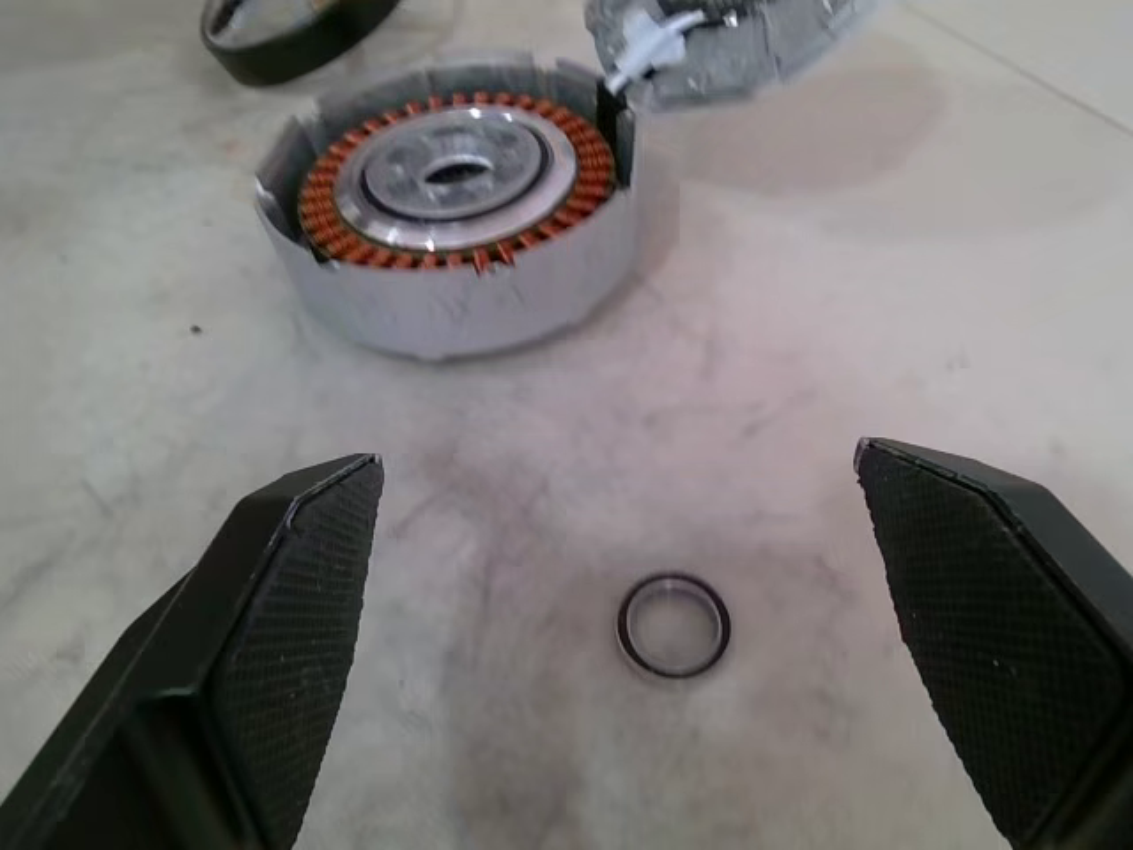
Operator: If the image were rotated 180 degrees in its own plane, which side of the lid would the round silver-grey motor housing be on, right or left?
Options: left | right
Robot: right
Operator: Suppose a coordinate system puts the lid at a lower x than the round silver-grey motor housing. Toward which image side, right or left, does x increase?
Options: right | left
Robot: left
